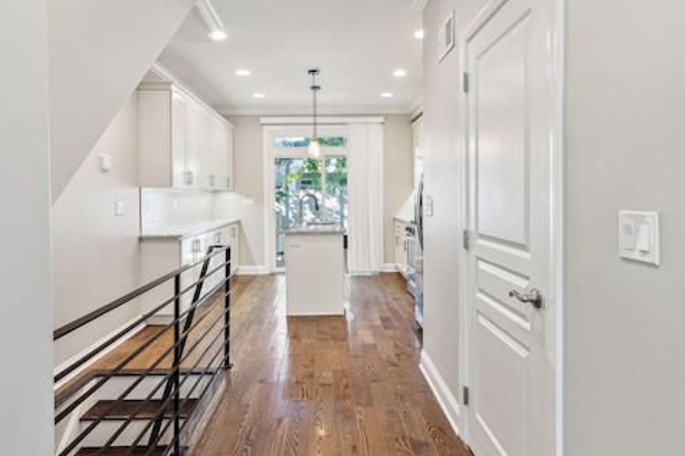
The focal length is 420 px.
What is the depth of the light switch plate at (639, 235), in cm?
98.0
